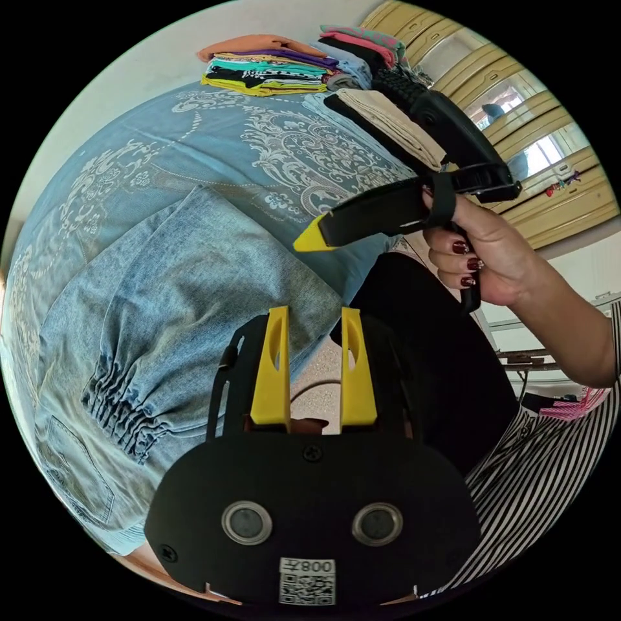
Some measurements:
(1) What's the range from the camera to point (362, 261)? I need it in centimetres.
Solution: Its depth is about 29.5 cm.
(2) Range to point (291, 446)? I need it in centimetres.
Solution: Maybe 4.9 cm.
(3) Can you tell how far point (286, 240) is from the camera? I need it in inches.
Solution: The camera is 10.1 in from point (286, 240).
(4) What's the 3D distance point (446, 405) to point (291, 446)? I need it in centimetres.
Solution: roughly 26.5 cm
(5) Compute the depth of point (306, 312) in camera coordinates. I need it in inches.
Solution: That's 8.6 in.
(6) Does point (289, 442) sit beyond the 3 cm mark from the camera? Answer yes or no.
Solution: yes
